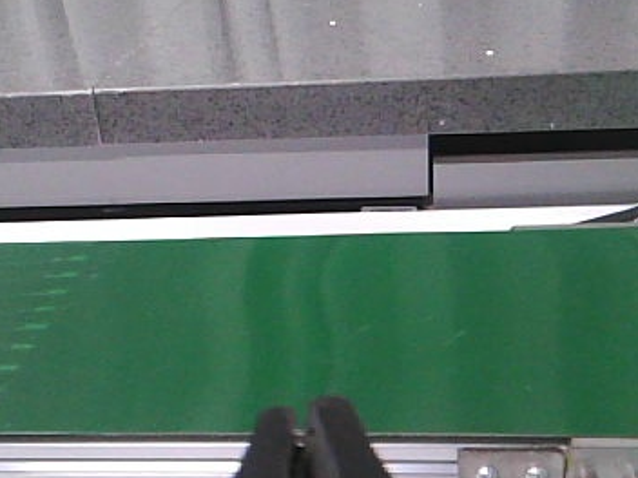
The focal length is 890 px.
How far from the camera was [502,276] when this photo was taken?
0.39 metres

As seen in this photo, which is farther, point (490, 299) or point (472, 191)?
point (472, 191)

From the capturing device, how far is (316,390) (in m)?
0.32

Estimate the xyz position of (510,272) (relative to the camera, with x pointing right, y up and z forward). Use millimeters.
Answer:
(82, -14, 386)

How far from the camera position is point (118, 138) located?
23.44 inches

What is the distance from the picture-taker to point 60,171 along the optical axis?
0.62 m

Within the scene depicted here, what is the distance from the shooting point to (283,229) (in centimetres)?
59.6

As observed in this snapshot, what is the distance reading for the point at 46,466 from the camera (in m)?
0.31

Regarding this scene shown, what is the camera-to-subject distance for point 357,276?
1.289 ft

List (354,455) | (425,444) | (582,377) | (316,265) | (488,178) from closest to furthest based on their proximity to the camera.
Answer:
1. (354,455)
2. (425,444)
3. (582,377)
4. (316,265)
5. (488,178)

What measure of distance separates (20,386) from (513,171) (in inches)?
14.81

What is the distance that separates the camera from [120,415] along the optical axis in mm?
313

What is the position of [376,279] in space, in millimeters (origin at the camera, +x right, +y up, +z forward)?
(25, -18, 389)

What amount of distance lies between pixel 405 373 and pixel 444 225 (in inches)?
10.90

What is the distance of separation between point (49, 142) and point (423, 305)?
0.34 m

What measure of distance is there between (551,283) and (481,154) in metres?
0.24

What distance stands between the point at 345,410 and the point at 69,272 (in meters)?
0.32

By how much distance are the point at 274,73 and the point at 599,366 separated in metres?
0.34

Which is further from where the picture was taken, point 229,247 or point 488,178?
point 488,178

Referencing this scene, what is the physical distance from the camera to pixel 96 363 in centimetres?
34.4

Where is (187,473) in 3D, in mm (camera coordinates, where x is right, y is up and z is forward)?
(-45, -80, 306)

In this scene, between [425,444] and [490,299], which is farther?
[490,299]

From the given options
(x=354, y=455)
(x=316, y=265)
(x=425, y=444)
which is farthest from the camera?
(x=316, y=265)
